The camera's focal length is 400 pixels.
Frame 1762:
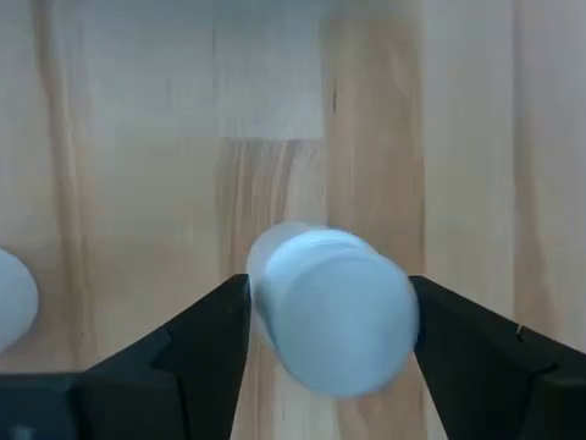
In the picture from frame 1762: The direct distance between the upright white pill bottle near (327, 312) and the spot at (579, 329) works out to 17 cm.
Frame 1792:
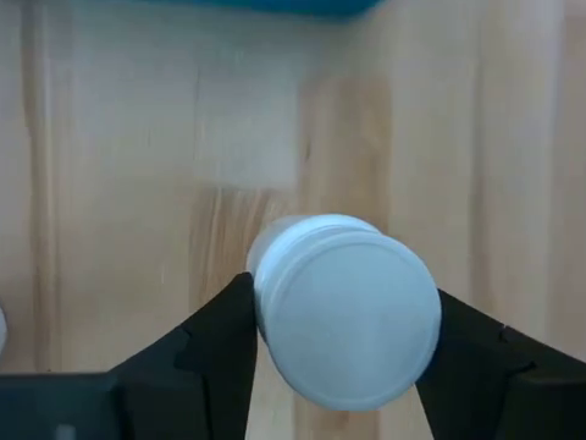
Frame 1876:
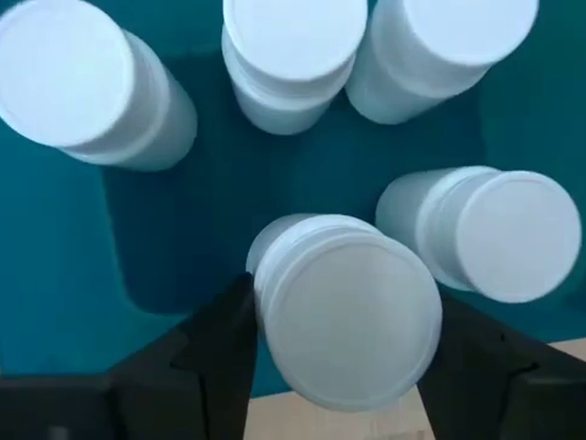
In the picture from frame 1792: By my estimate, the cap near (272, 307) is 8 cm from the camera.
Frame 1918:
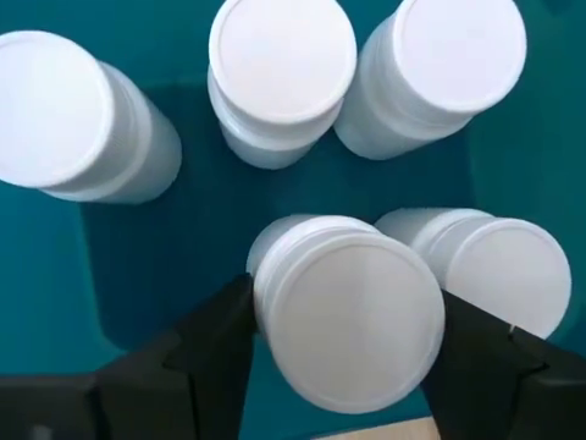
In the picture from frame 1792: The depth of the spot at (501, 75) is 20 cm.
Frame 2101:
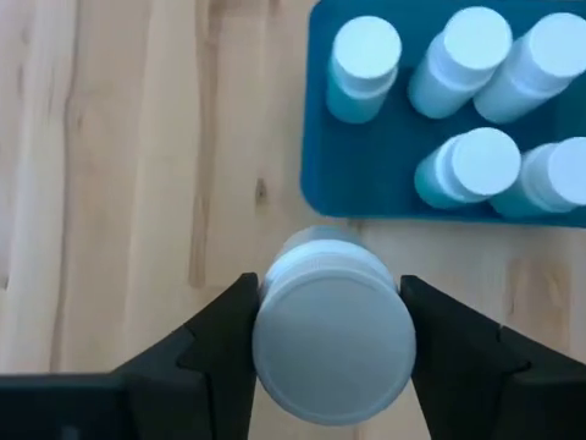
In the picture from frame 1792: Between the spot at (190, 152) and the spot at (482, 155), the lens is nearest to the spot at (190, 152).
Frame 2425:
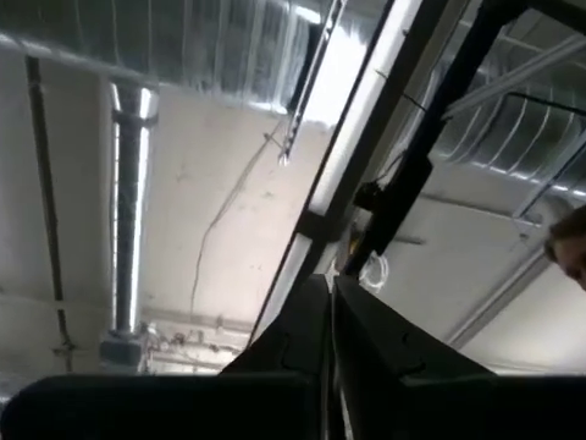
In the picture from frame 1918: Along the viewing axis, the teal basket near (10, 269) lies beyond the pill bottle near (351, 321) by 4 cm.
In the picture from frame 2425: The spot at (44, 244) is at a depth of 260 cm.
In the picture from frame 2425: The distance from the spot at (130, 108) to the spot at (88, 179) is 86 cm.
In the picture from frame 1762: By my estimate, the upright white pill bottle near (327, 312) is 9 cm from the camera.
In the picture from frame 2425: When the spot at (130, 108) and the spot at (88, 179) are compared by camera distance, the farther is the spot at (88, 179).
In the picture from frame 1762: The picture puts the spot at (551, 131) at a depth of 18 cm.
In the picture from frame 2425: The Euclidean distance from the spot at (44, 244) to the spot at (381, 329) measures 303 cm.
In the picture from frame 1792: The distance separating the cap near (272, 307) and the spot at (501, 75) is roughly 18 cm.
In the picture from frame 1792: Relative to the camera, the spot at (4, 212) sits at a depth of 15 cm.
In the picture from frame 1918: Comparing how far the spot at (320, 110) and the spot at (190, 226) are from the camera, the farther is the spot at (190, 226).
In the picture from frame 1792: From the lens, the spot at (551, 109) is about 20 cm away.
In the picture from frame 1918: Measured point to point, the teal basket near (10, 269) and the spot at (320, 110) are 10 cm apart.
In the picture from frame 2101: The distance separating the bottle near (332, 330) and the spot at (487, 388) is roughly 3 cm.
